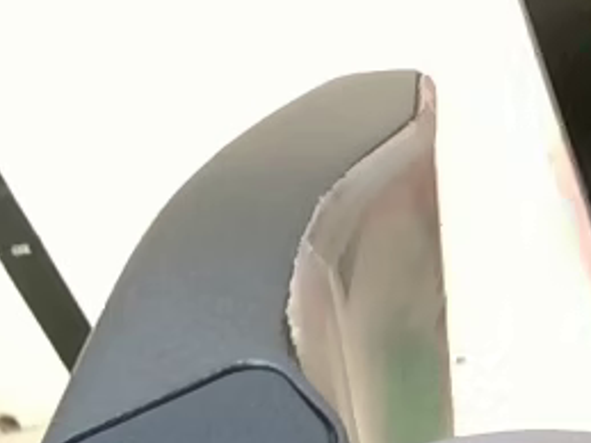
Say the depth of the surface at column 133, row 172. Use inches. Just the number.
10.8

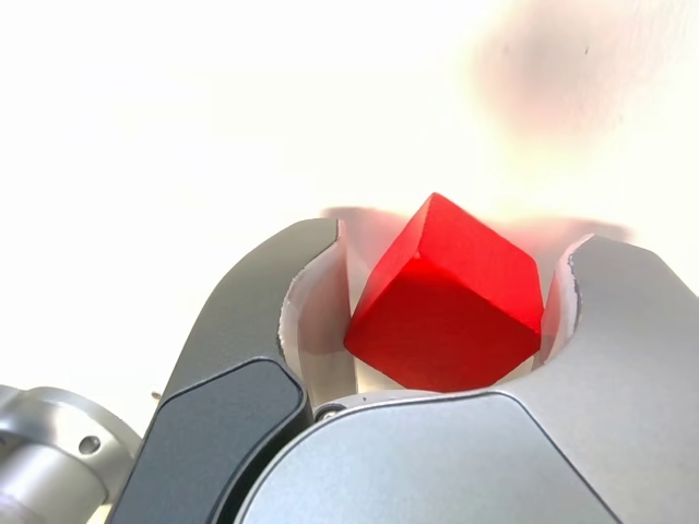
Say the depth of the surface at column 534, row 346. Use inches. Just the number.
4.2

